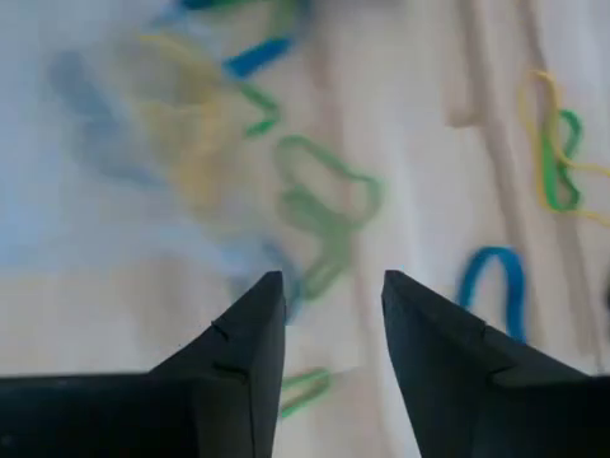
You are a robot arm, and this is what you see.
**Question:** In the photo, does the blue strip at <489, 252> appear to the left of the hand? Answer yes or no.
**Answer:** No.

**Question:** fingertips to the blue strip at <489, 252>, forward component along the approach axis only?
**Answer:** ~156 millimeters.

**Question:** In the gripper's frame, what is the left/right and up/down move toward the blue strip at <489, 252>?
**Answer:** Right by 116 millimeters and down by 56 millimeters.

